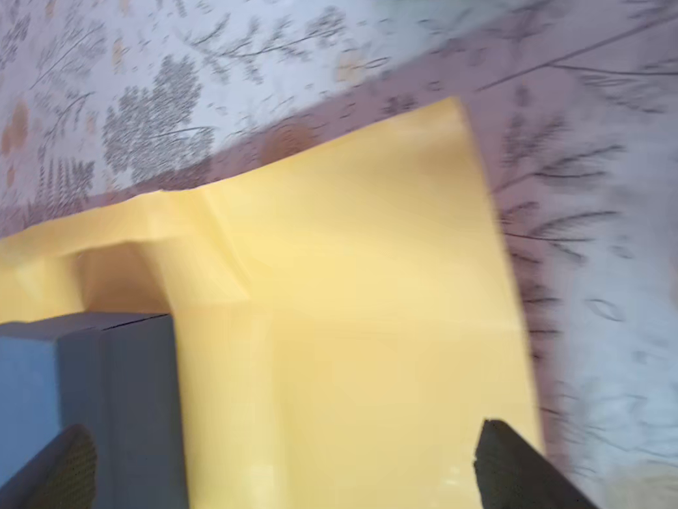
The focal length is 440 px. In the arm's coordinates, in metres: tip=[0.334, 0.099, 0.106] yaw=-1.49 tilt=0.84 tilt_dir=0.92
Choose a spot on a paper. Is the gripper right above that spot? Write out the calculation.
Paper: pixel (325, 268)
Going straight down, the gripper lands at: (449, 354)
Offset right in the image ≈ -0.055 m
Offset up in the image ≈ 0.029 m
Image right, in the arm's axes = (cos(yaw), sin(yaw)) = (cos(-1.49), sin(-1.49)) = (0.081, -0.997)
Image up, in the arm's axes = (-sin(yaw), cos(yaw)) = (0.997, 0.081)
Move = offset right × image right + offset up × image up = -0.055 × (0.081, -0.997) + 0.029 × (0.997, 0.081) = (0.024, 0.057) m
Target = tip + move = (0.334, 0.099) + (0.024, 0.057) = (0.358, 0.156) m
Length of the move = √(0.024² + 0.057²) = 0.062 m
Lined up (within 0.02 m)? 0.062 ≥ 0.02, so no
